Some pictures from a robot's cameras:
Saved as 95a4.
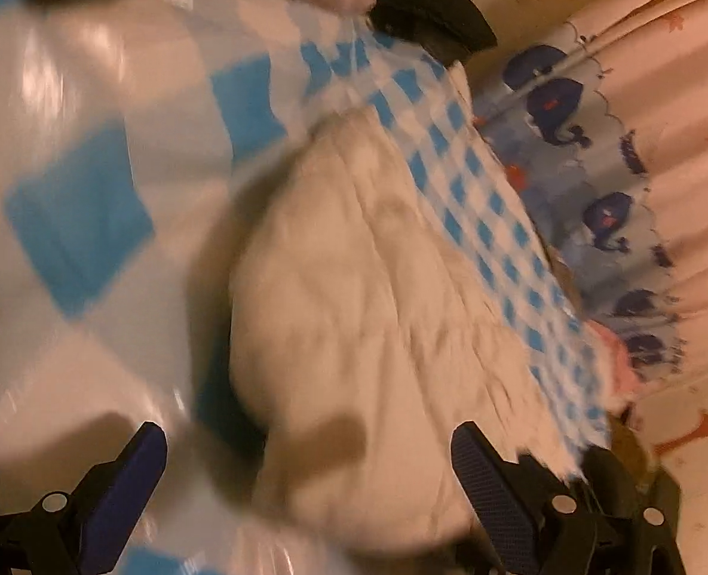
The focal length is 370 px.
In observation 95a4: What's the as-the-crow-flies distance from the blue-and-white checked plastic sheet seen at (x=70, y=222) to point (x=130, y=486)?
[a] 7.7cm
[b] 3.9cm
a
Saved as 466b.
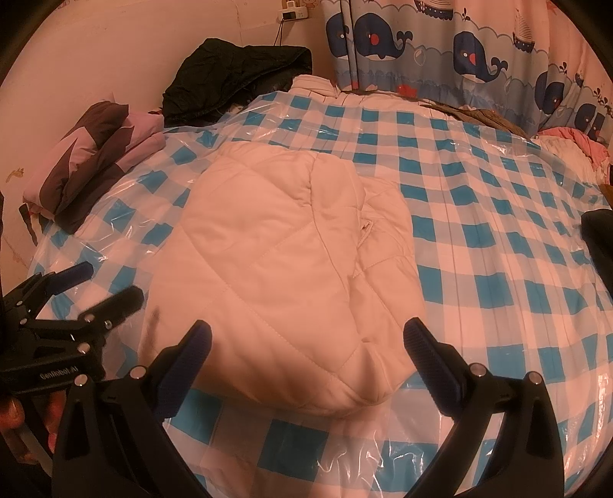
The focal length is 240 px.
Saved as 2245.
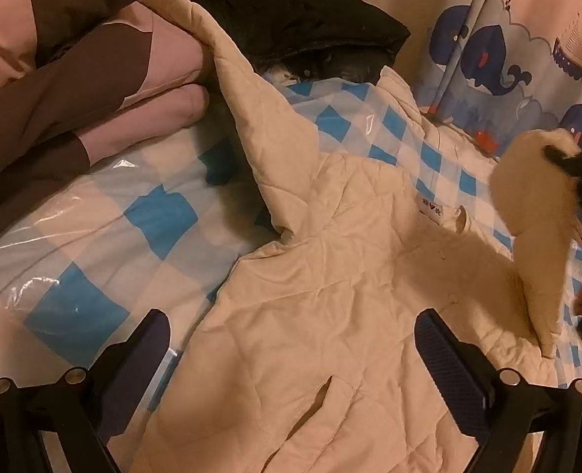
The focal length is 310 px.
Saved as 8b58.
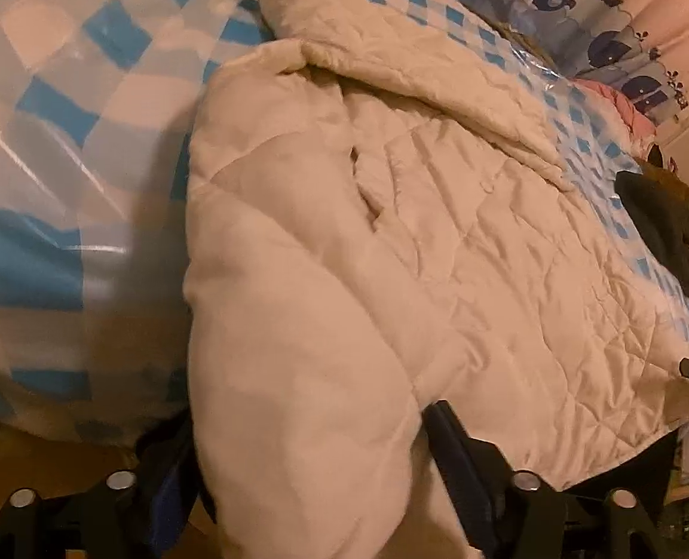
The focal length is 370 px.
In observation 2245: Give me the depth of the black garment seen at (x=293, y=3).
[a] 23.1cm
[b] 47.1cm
b
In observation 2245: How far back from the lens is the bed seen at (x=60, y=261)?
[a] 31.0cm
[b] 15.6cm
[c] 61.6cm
b
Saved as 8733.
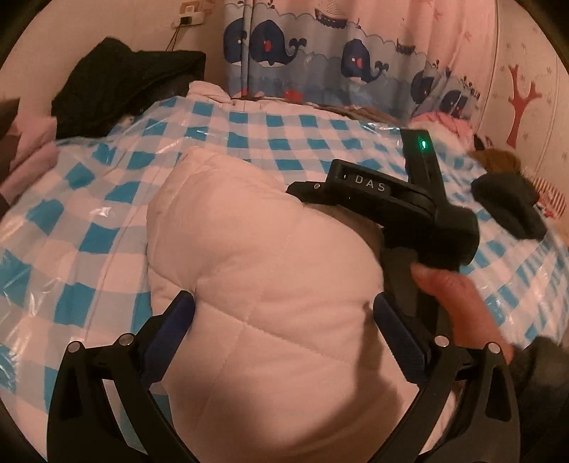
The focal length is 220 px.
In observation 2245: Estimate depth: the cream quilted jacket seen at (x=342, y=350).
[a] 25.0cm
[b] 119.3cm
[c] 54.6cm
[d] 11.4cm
a
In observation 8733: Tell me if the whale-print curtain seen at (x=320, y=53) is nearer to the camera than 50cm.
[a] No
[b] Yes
a
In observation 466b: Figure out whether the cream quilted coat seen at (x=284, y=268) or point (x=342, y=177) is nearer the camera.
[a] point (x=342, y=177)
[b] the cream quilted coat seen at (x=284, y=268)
b
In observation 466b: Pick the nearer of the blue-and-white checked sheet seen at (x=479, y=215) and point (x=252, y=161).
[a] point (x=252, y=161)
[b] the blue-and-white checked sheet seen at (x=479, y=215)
a
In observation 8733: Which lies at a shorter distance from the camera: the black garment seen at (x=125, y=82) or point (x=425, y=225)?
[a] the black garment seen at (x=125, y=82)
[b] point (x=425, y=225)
b
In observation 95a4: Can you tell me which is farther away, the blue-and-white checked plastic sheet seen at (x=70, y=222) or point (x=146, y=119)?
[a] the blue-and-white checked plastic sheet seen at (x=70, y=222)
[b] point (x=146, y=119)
b
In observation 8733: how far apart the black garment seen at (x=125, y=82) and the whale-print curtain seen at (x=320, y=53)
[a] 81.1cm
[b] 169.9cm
a
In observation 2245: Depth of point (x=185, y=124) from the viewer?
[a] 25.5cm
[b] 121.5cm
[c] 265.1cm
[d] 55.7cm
a
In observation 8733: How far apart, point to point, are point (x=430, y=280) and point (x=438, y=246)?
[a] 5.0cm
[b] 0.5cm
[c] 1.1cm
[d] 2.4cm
d
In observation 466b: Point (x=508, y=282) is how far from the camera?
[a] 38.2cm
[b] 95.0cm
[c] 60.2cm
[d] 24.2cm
d
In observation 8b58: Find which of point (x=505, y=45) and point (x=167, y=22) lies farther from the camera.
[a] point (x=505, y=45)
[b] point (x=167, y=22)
a
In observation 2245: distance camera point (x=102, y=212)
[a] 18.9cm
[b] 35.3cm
a
